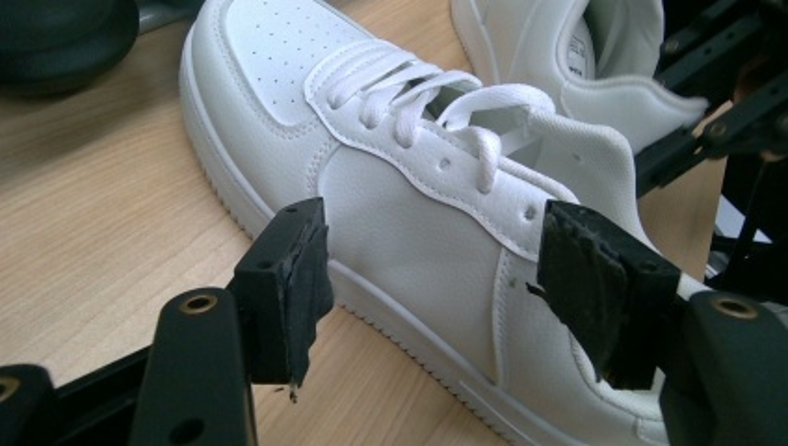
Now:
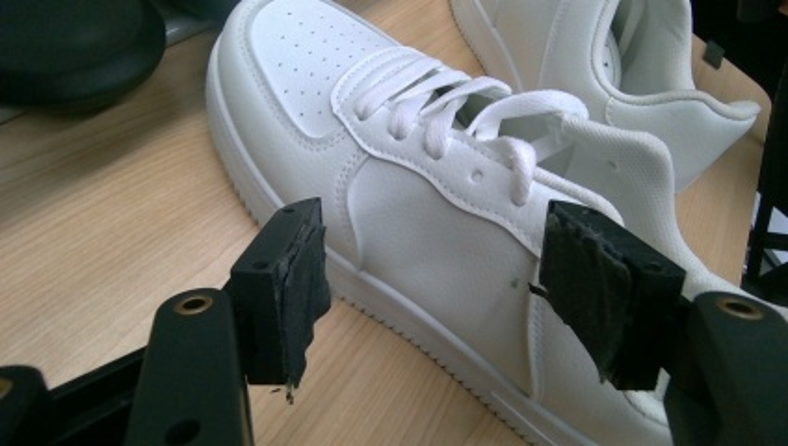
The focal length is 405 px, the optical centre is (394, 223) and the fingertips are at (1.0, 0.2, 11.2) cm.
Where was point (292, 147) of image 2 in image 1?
[264, 134]
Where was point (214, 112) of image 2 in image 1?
[187, 100]
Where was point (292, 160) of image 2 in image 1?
[264, 148]
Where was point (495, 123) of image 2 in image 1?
[465, 115]
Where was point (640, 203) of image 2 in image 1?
[603, 196]
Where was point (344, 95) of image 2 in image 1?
[317, 84]
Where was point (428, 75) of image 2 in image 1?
[401, 67]
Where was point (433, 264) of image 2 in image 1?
[406, 256]
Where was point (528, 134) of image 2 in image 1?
[499, 128]
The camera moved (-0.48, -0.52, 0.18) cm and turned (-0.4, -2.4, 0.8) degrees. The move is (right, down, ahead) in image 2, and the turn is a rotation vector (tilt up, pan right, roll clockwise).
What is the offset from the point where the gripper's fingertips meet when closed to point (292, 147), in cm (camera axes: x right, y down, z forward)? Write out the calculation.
Match in image 1: (264, 134)
Lens distortion: small
Without the rotation = (264, 134) rotated by (0.4, 2.4, -0.8) degrees = (281, 134)
Disparity in y = 134 - 147 = -13 px
Pixels from centre = 134 - 223 = -89 px
Depth = (focal length * move down - pixels from centre * move ahead) / disparity = (405 * (-0.52) - (-89) * 0.18) / (-13) = (-210.6 - (-16.02)) / (-13) = -194.58 / (-13) = 15.0 cm
Right of the camera = (x - centre x) * depth / focal length = (292 - 394) * 15.0 / 405 = -3.8 cm
Down from the camera = (y - centre y) * depth / focal length = (147 - 223) * 15.0 / 405 = -2.8 cm
From the fingertips = (right, down, depth) - fingertips = (-3.8, -2.8, 15.0) - (1.0, 0.2, 11.2) = (-4.8, -3.0, 3.8) cm
Between the fingers? no
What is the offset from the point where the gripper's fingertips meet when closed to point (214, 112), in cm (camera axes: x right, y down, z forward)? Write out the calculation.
Match in image 1: (187, 100)
Lens distortion: small
Without the rotation = (187, 100) rotated by (0.4, 2.4, -0.8) degrees = (206, 102)
Disparity in y = 102 - 112 = -10 px
Pixels from centre = 102 - 223 = -121 px
Depth = (focal length * move down - pixels from centre * move ahead) / disparity = (405 * (-0.52) - (-121) * 0.18) / (-10) = (-210.6 - (-21.78)) / (-10) = -188.82 / (-10) = 18.9 cm
Right of the camera = (x - centre x) * depth / focal length = (214 - 394) * 18.9 / 405 = -8.4 cm
Down from the camera = (y - centre y) * depth / focal length = (112 - 223) * 18.9 / 405 = -5.2 cm
From the fingertips = (right, down, depth) - fingertips = (-8.4, -5.2, 18.9) - (1.0, 0.2, 11.2) = (-9.4, -5.4, 7.7) cm
Between the fingers? no
